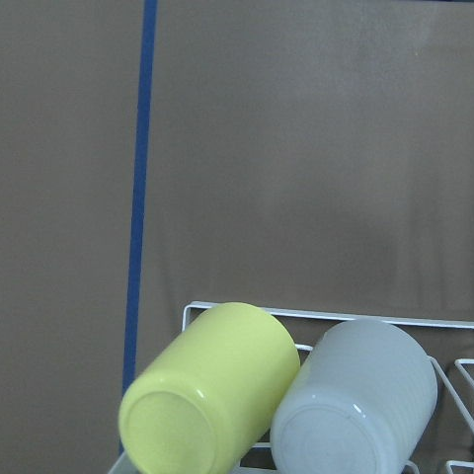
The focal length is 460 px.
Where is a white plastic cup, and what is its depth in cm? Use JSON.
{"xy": [354, 414], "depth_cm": 19.0}
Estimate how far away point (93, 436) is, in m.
0.369
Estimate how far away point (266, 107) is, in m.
0.346
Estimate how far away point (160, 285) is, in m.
0.359
